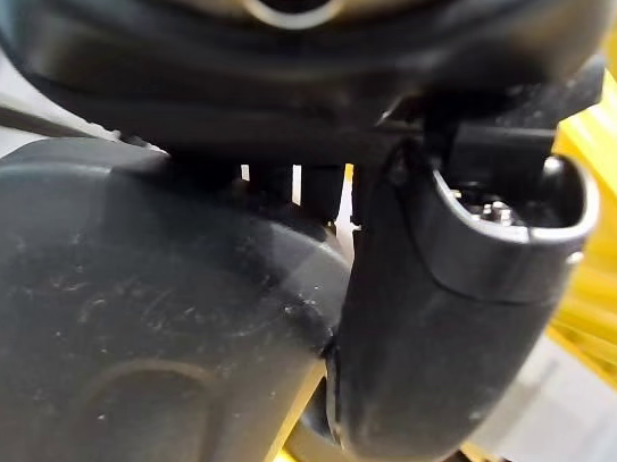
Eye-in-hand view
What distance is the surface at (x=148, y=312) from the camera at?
Somewhere near 3.2 inches.
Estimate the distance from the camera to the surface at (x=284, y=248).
3.3 inches.
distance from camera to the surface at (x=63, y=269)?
Its depth is about 3.0 inches.
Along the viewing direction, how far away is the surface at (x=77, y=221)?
Looks like 2.9 inches.
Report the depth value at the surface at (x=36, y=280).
The depth is 3.1 inches.
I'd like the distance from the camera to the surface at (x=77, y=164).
The surface at (x=77, y=164) sits about 2.9 inches away.
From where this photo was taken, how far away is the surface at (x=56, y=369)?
Around 3.3 inches.
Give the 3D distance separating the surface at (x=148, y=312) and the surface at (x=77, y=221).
1.0 inches or so.
